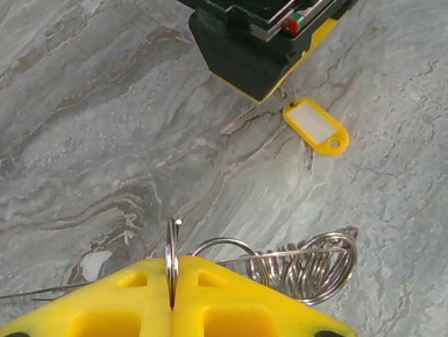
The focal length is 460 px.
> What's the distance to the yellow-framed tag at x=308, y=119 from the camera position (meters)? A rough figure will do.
Looks like 0.28 m.
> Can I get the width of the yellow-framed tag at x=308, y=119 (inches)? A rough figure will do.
1 in
